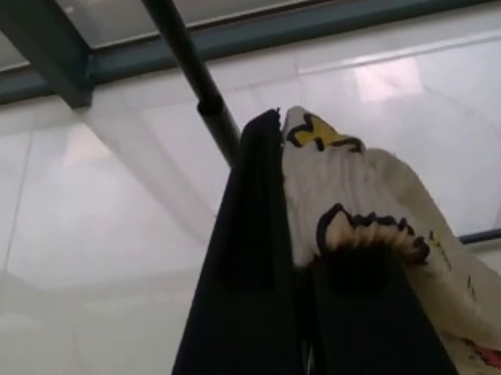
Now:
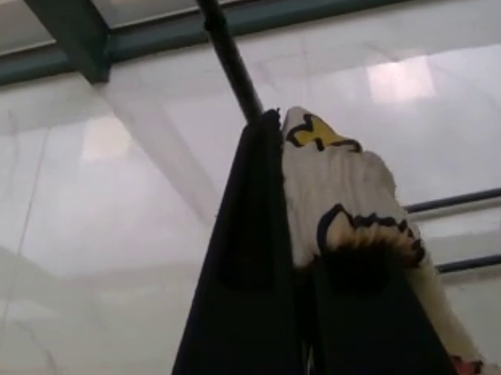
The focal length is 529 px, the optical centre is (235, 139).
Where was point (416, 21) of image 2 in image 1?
[414, 41]
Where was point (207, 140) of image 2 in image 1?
[196, 170]
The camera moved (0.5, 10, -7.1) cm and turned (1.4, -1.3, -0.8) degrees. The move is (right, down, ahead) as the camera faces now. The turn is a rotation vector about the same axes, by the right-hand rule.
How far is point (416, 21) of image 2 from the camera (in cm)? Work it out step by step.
In image 1: (414, 41)
Lens distortion: small
Corrected for the turn = (414, 41) rotated by (-1.4, 1.3, 0.8) degrees = (428, 56)
Disparity in y = 56 − 21 = 35 px
Pixels from centre = 56 − 139 = -83 px
Depth = (focal length × move down − pixels from centre × move ahead) ÷ disparity = (529 × 10 − (-83) × (-7.1)) ÷ 35 = (5290 − 589.3) ÷ 35 = 4700.7 ÷ 35 = 134.3 cm
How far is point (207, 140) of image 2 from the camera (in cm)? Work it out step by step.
In image 1: (196, 170)
Lens distortion: small
Corrected for the turn = (196, 170) rotated by (-1.4, 1.3, 0.8) degrees = (207, 182)
Disparity in y = 182 − 140 = 42 px
Pixels from centre = 182 − 139 = 43 px
Depth = (focal length × move down − pixels from centre × move ahead) ÷ disparity = (529 × 10 − 43 × (-7.1)) ÷ 42 = (5290 − (-305.3)) ÷ 42 = 5595.3 ÷ 42 = 133.2 cm
